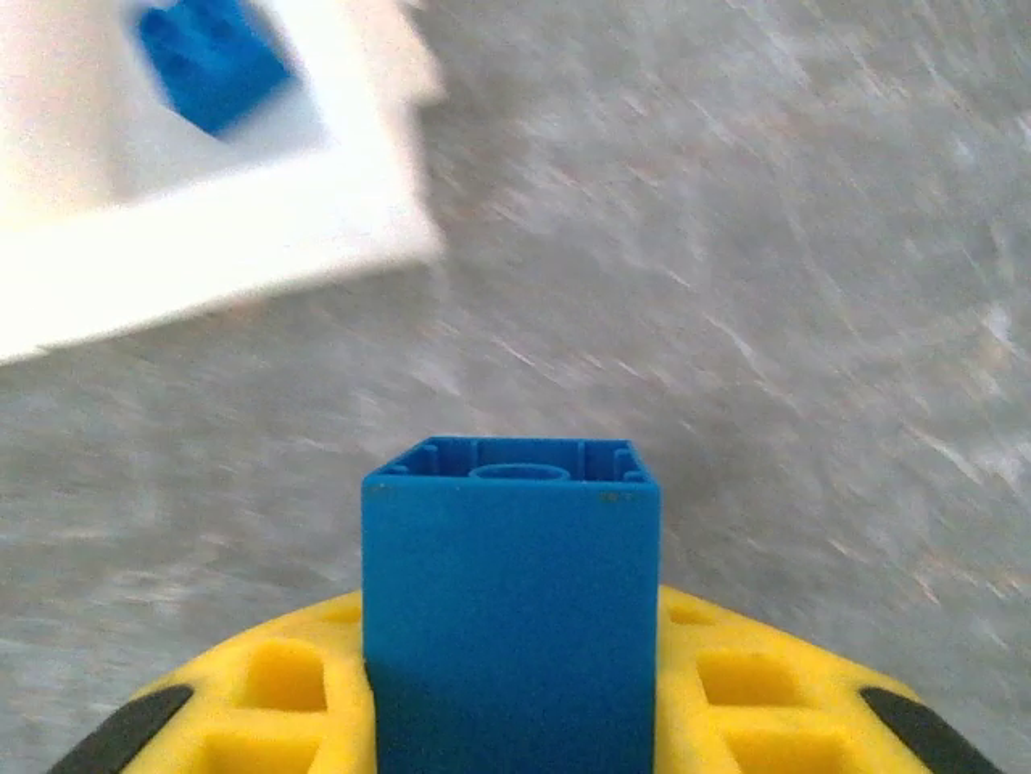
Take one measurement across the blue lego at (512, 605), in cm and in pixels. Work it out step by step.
True size ≈ 3.1 cm
Opposite edges: (363, 605), (656, 605)
Size in the image = 656 - 363 = 293 px
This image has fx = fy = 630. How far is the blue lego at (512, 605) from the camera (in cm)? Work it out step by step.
Distance from the camera = focal length * true size / size in the image = 630 * 3.1 / 293 = 6.7 cm
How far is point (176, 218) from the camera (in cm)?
14.3
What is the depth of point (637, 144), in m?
0.16
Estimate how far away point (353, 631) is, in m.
0.08
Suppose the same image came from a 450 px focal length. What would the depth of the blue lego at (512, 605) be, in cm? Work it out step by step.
Distance from the camera = focal length * true size / size in the image = 450 * 3.1 / 293 = 4.8 cm
